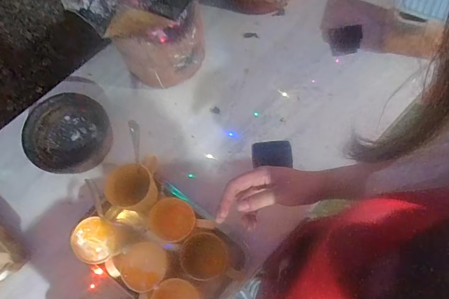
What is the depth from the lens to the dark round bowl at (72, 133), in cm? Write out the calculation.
Edges: (21, 133), (112, 133)
Real size across the line of sight ~ 18.6 cm
Apparent size = 112 - 21 = 91 px
Focal length ~ 310 px
Distance = focal length * real size / apparent size = 310 * 18.6 / 91 = 63.4 cm
